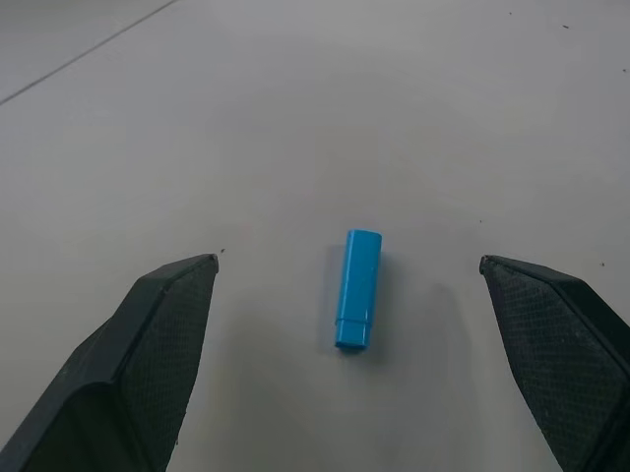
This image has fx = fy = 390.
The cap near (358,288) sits 10.8 cm from the camera.
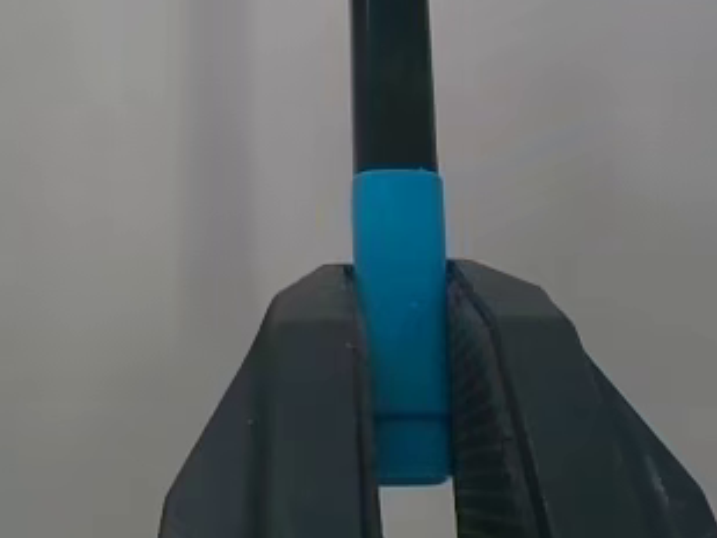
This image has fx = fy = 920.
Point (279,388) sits 7.1 cm from the camera.
